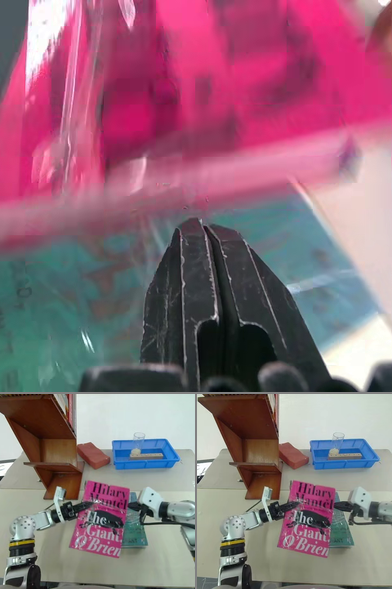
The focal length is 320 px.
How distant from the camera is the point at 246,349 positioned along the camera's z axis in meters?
0.061

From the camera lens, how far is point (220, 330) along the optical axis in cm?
6.1

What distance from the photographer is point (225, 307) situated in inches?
2.49

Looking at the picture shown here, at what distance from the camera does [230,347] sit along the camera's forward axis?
0.201 ft

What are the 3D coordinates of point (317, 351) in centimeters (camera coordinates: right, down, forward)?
(2.2, 2.8, 5.8)

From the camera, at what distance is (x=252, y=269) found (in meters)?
0.071

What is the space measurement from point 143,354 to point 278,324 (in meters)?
0.026

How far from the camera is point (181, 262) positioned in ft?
0.230

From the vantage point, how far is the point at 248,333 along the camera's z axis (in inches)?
2.36

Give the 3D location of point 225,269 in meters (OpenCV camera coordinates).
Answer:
(0.006, 0.016, 0.069)

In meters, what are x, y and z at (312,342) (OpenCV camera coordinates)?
(0.021, 0.027, 0.059)

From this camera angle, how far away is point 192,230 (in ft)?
0.266

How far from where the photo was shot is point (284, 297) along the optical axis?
0.067 m
